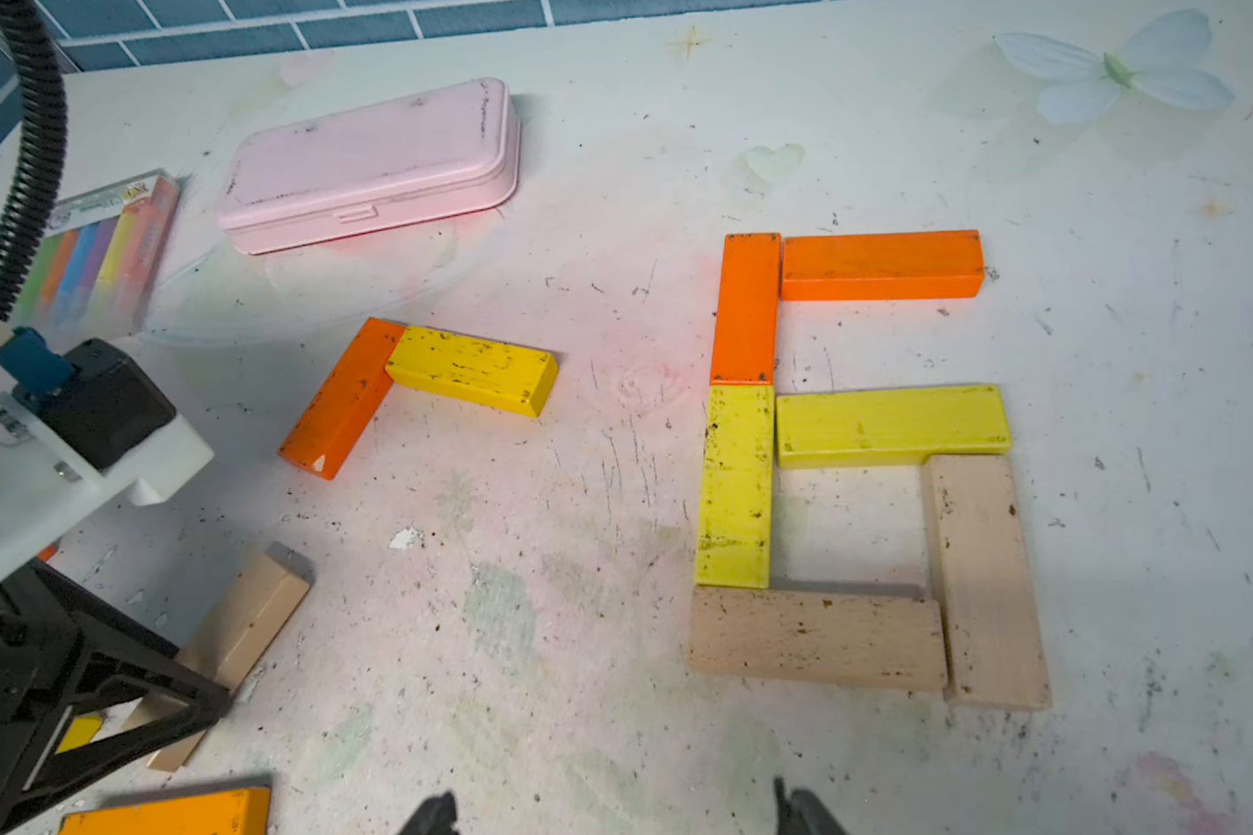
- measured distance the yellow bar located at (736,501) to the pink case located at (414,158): 28.8 centimetres
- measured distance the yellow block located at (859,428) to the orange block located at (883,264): 8.8 centimetres
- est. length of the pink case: 20.5 centimetres
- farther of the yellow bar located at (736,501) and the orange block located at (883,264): the orange block
